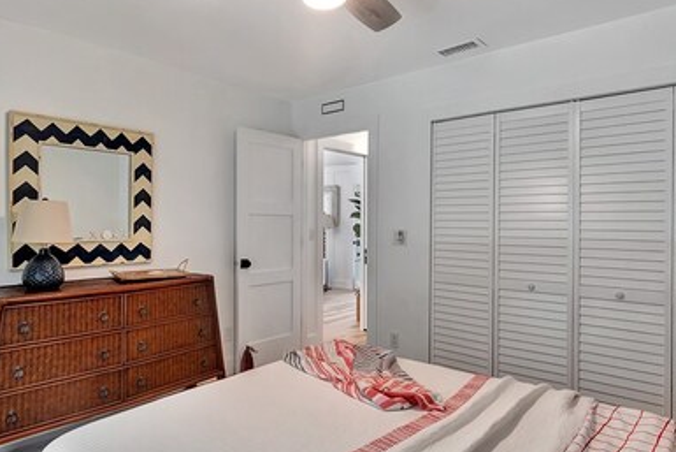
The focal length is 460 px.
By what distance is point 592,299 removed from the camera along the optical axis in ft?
9.75

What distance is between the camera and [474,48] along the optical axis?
3.10 meters

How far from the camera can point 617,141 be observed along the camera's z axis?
2.88 meters

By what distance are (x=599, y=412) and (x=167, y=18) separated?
2677 millimetres

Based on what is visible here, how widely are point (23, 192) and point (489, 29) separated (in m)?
2.85

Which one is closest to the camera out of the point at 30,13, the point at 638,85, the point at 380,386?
the point at 380,386

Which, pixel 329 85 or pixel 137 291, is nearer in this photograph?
pixel 137 291

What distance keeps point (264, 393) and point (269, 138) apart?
2.50 meters

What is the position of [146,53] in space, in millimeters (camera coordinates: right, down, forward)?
(-1297, -1159, 2934)

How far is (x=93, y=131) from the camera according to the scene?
273cm

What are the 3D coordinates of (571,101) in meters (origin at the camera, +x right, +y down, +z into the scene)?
(1.37, -0.75, 2.99)

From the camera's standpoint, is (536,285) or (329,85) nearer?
(536,285)

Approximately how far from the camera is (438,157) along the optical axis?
11.4ft

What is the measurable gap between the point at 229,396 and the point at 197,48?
218 centimetres

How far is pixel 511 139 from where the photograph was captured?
3192 mm

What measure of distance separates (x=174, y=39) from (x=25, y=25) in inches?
33.2

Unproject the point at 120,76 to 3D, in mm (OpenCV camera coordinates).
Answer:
(-1464, -1000, 2894)

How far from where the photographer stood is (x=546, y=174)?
3089mm

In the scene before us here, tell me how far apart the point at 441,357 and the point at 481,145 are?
1.52m

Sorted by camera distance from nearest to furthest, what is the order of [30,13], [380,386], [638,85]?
[380,386], [30,13], [638,85]

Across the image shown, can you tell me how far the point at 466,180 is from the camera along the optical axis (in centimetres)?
336

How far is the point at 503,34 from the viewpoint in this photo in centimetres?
292
